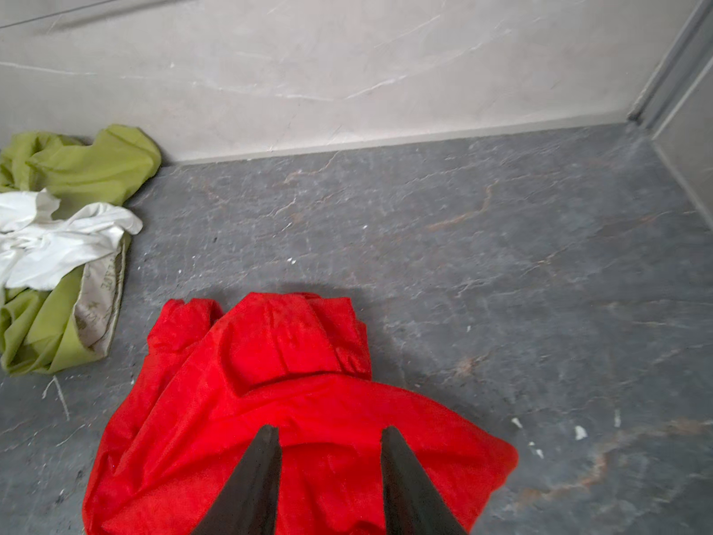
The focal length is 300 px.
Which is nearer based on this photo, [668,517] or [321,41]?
[668,517]

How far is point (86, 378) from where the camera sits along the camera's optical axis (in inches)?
13.26

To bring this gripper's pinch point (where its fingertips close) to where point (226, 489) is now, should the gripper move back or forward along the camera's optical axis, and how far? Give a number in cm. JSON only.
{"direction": "back", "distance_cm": 2.7}

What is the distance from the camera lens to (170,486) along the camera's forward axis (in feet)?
0.77

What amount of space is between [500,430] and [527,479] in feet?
0.12

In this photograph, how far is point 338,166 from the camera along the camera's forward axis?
18.97 inches

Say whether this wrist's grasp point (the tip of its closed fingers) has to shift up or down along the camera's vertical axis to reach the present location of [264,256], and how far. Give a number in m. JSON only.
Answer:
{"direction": "up", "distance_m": 0.065}

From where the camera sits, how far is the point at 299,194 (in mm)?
460

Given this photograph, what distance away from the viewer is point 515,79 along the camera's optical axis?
1.485 feet

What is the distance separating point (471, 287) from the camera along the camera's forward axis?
0.35 metres

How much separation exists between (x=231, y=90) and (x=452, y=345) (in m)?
0.48

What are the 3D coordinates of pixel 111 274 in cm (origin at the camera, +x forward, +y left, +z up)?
(38.6, 34.1, -0.9)

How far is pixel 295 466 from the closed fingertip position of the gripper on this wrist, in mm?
162

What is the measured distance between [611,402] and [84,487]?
50.2cm

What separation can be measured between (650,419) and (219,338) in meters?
0.37

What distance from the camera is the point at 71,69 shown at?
445 millimetres

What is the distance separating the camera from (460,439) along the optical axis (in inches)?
8.96

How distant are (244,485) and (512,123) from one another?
0.58 m

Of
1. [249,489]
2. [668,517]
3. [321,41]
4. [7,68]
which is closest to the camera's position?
[249,489]

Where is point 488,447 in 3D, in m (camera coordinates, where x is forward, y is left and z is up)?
(0.225, -0.093, -0.121)

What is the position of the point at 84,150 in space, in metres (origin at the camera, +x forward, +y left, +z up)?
(0.456, 0.451, 0.182)

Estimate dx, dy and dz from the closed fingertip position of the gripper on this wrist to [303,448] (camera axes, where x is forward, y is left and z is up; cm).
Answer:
(14.1, 3.3, -8.4)

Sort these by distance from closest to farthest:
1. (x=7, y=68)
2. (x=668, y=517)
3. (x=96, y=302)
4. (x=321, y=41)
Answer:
(x=668, y=517), (x=96, y=302), (x=321, y=41), (x=7, y=68)

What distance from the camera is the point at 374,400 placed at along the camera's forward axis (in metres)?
0.24

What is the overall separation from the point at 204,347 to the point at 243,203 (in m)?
0.26

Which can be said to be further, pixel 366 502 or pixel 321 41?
pixel 321 41

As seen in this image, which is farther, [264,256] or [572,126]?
[572,126]
